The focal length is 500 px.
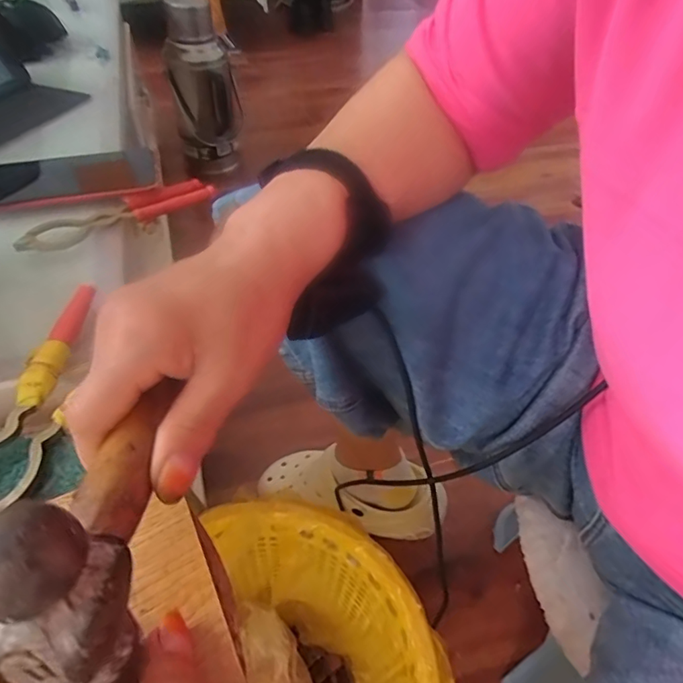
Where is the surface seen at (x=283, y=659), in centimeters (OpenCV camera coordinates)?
(-5.7, 31.2, 50.6)

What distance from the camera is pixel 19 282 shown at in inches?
14.83

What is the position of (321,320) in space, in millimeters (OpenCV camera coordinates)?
(-12, -13, 297)

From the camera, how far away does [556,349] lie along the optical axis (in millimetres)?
356

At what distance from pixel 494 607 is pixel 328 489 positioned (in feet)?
0.850

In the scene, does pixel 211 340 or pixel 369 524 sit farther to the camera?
pixel 369 524

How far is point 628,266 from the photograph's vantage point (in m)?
0.231

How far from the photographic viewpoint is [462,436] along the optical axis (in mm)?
385

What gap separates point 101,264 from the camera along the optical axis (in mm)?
411

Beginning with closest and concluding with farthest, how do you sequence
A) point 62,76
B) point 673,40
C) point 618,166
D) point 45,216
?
point 673,40 < point 618,166 < point 45,216 < point 62,76

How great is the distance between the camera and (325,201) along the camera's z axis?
0.259 m

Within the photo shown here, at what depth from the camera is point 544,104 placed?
0.287 m

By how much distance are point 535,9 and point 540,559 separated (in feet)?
1.380

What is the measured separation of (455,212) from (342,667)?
0.503 meters

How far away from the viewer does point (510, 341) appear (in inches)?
14.27

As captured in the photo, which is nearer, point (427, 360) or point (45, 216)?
point (427, 360)

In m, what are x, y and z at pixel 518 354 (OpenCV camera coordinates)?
(0.129, 0.010, 0.364)

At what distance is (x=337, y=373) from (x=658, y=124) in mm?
243

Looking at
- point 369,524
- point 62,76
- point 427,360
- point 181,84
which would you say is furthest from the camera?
point 181,84

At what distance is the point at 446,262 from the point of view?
0.353 metres

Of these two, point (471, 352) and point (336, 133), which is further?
point (471, 352)

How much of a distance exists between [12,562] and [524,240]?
0.352 meters

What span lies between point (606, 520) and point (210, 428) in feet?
0.899
